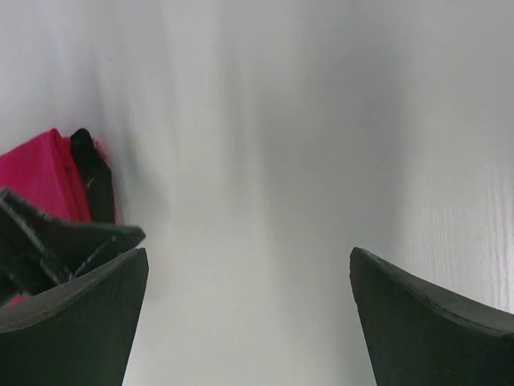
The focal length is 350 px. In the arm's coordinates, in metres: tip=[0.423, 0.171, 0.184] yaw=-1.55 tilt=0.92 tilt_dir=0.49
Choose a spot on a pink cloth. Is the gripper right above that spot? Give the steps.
Pink cloth: pixel (38, 170)
Spot straight below the gripper: (351, 217)
Gap right in the picture: about -0.322 m
Gap up in the picture: about 0.044 m
Picture right, in the arm's axes = (cos(yaw), sin(yaw)) = (cos(-1.55), sin(-1.55)) = (0.021, -1.000)
Picture up, in the arm's axes = (-sin(yaw), cos(yaw)) = (1.000, 0.021)
Move = gap right * picture right + gap up * picture up = -0.322 * (0.021, -1.000) + 0.044 * (1.000, 0.021) = (0.037, 0.323) m
Goal = tip + move = (0.423, 0.171) + (0.037, 0.323) = (0.460, 0.494) m
Distance to move = sqrt(0.037^2 + 0.323^2) = 0.325 m
Lined up (within 0.02 m)? 0.325 >= 0.02, so no
